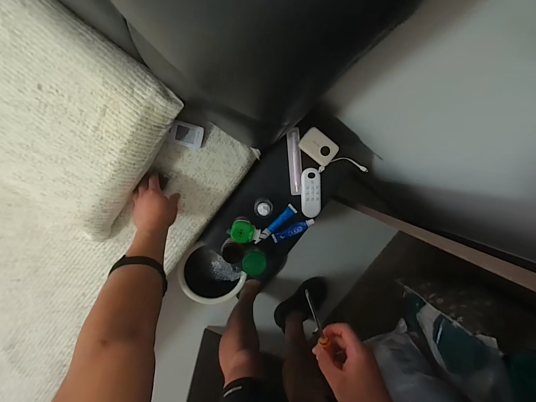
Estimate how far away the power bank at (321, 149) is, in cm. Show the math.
Edges: (304, 134), (333, 158)
Actual span parallel to the image plane ≈ 9.0 cm
Span in pixels = sqrt((333 - 304)^2 + (158 - 134)^2) = 38 px
Focal length ≈ 270 px
Depth = focal length * actual span / span in pixels = 270 * 9.0 / 38 = 63.9 cm
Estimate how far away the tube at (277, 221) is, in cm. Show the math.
Edges: (262, 239), (294, 207)
Actual span parallel to the image plane ≈ 11.0 cm
Span in pixels = sqrt((294 - 262)^2 + (239 - 207)^2) = 45 px
Depth = focal length * actual span / span in pixels = 270 * 11.0 / 45 = 66.0 cm
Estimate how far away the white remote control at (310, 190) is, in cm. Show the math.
Edges: (310, 167), (310, 218)
Actual span parallel to the image plane ≈ 12.5 cm
Span in pixels = 218 - 167 = 51 px
Depth = focal length * actual span / span in pixels = 270 * 12.5 / 51 = 66.2 cm
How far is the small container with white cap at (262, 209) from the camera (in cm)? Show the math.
Edges: (263, 198), (263, 217)
Actual span parallel to the image plane ≈ 4.6 cm
Span in pixels = 217 - 198 = 19 px
Depth = focal length * actual span / span in pixels = 270 * 4.6 / 19 = 65.4 cm
